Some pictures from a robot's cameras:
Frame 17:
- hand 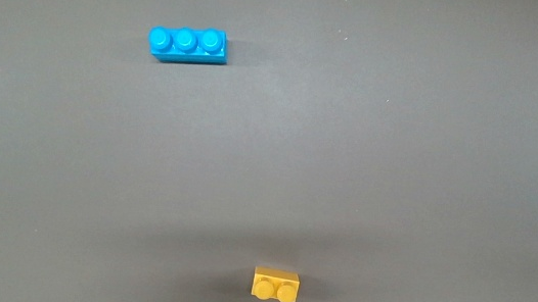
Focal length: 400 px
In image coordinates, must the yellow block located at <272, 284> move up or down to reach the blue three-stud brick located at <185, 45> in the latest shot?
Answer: Up.
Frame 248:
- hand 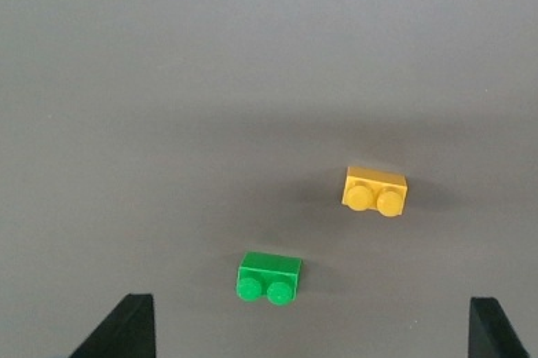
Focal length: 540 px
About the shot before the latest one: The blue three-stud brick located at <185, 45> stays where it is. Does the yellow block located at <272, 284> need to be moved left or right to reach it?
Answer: Left.
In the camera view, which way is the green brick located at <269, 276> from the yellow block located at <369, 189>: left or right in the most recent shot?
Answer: Left.
